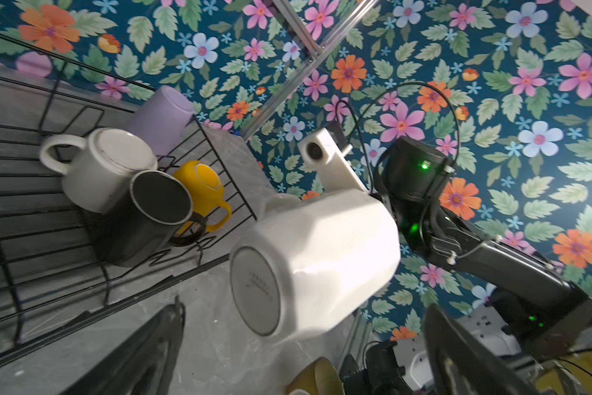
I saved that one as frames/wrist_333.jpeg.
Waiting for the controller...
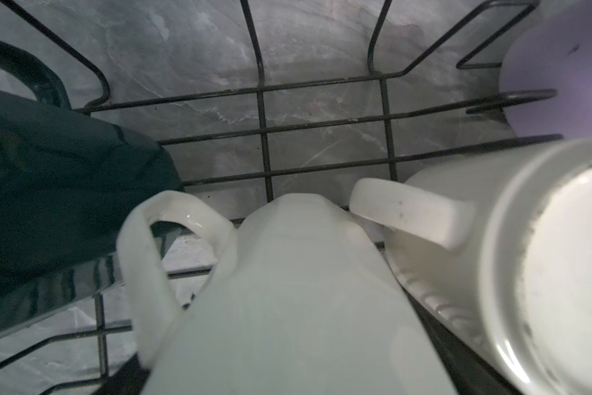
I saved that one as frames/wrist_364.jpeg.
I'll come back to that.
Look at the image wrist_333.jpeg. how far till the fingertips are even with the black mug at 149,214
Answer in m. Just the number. 0.173
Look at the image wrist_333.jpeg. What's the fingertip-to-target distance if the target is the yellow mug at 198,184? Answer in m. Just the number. 0.326
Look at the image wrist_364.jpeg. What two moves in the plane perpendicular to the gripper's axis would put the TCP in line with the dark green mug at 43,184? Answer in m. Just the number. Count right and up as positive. (-0.078, 0.053)
